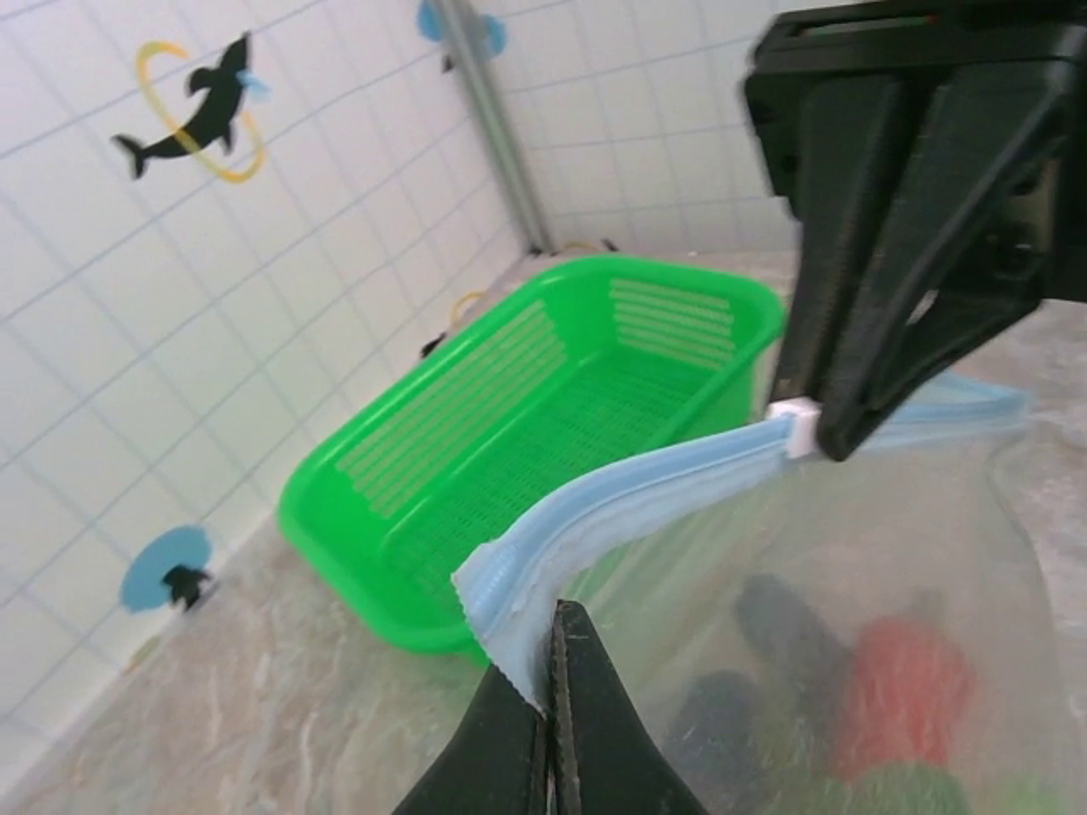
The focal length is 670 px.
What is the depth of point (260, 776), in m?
0.449
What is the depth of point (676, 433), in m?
0.423
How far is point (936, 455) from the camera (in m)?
0.447
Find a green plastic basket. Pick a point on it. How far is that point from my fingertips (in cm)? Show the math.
Where the fingertips would meet: pixel (550, 639), depth ≈ 9.6 cm
Green plastic basket: pixel (617, 357), depth ≈ 65.9 cm
Ahead = object depth − fingertip depth = 65.9 − 9.6 = 56.3 cm
Right of the fingertips ≈ 7.3 cm
Down from the fingertips ≈ -8.6 cm
Total distance = √(ahead² + right² + down²) = √(56.3² + 7.3² + (-8.6)²) = 57.4 cm
